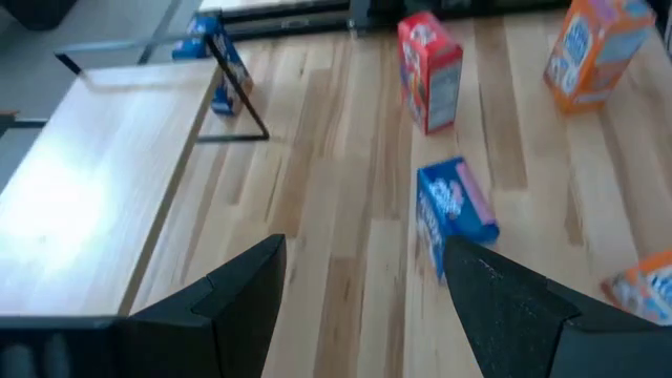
Q: Would the black frame rail at <213, 46> have to move rightward in the picture to reach its centre?
A: Yes
Q: Sideways bump of the black frame rail at <213, 46> with the gripper: leading edge is left or right, camera view?
A: Left
